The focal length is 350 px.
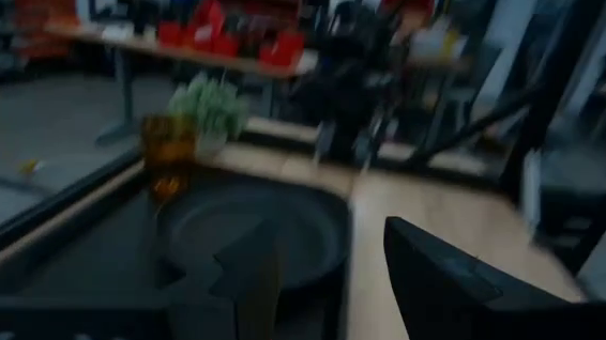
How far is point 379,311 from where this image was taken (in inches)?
15.13

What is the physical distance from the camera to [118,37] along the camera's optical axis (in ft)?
8.188

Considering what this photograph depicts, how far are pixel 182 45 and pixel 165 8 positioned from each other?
3.049 feet

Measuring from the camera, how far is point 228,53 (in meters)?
2.476

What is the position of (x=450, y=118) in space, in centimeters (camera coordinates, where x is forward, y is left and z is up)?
(224.7, -96.2, 33.8)

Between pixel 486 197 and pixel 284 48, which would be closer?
pixel 486 197

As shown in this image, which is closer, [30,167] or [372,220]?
[372,220]

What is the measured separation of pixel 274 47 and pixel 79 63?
343.5cm

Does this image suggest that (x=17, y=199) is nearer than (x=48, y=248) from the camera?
No

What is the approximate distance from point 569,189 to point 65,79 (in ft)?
17.114

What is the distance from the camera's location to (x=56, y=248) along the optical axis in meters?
0.396

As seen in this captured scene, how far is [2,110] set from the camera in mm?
3295

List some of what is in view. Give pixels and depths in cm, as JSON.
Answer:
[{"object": "plate", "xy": [216, 219], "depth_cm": 49.7}, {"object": "cup", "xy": [168, 152], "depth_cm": 56.3}]

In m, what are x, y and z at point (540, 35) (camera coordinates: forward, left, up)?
(3.964, -2.756, 1.561)

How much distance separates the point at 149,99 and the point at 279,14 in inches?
66.44

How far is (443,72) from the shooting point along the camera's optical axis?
2161 mm

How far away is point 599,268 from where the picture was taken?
1.755m

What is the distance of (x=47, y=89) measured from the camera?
13.141 feet
